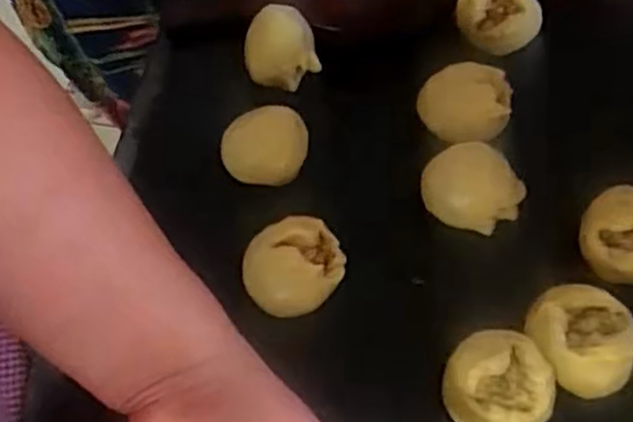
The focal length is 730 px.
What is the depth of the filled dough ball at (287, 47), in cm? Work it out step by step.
Edges: (283, 4), (283, 90)
Real span ≈ 7.8 cm
Span in pixels = 90 - 4 = 86 px
Depth = focal length · real span / span in pixels = 730 · 7.8 / 86 = 66.2 cm
